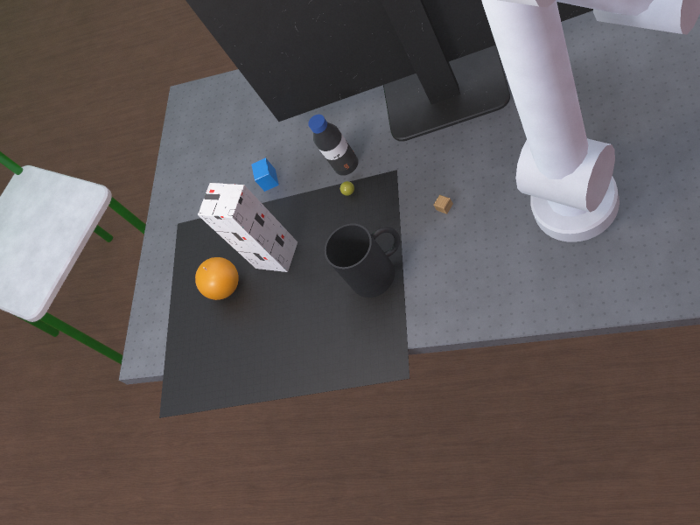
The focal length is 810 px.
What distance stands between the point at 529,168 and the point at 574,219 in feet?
0.405

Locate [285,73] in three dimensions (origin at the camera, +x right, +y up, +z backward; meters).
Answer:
(-0.110, 0.324, -1.385)

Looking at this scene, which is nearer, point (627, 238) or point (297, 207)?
point (627, 238)

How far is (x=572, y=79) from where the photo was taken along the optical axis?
100.1 cm

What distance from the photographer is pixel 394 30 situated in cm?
132.4

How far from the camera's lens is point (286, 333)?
136.3 centimetres

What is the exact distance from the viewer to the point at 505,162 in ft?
4.432

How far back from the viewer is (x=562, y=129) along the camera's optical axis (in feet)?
3.400

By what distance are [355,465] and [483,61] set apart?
1178 millimetres

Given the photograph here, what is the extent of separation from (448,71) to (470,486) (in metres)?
1.108

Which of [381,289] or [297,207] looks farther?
[297,207]

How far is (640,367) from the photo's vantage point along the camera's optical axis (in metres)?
2.000

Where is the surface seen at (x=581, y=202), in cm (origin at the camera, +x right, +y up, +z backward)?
(32.5, 8.4, -113.4)

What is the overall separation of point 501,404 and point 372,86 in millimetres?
1011

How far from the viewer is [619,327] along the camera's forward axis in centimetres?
116.2

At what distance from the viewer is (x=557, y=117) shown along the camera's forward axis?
1015 millimetres

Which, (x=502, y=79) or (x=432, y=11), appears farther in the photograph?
(x=502, y=79)
